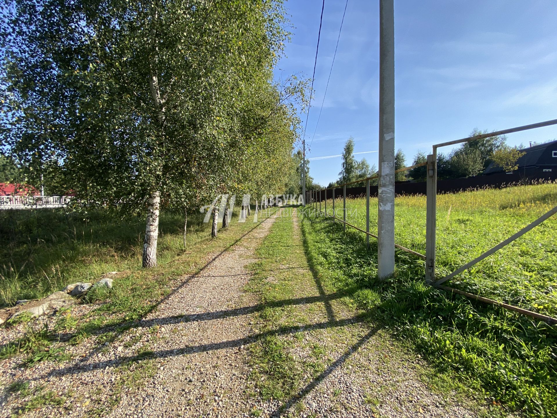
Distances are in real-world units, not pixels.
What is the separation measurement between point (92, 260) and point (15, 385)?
4.61 metres

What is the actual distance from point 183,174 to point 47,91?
103 inches

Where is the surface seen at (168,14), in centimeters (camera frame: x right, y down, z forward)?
(-224, -398, 436)

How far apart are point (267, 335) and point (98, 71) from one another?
17.5 ft

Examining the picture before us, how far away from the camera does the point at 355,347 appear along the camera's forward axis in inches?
89.2

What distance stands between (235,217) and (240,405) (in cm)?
1657

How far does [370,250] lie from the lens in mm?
5078

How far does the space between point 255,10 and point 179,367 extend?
25.6 feet

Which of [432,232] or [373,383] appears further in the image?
[432,232]

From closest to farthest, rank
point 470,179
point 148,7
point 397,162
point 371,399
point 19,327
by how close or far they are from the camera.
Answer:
point 371,399 < point 19,327 < point 148,7 < point 470,179 < point 397,162

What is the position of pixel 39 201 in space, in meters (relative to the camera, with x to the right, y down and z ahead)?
(-5.27, -0.16, 4.71)

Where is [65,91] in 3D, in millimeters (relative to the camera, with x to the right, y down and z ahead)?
(-4040, -2239, 4055)

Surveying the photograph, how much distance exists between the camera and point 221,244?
25.3 ft

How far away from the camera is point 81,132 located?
3.98 metres

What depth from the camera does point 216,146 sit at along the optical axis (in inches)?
204

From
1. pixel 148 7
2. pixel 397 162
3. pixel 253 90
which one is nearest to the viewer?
pixel 148 7

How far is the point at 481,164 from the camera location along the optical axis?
33.3m

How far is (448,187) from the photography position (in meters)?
17.2

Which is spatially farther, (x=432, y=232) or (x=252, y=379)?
(x=432, y=232)

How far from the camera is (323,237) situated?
24.7 feet

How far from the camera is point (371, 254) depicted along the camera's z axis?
15.9 feet

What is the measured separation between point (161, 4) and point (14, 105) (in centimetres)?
324

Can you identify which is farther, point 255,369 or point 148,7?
point 148,7
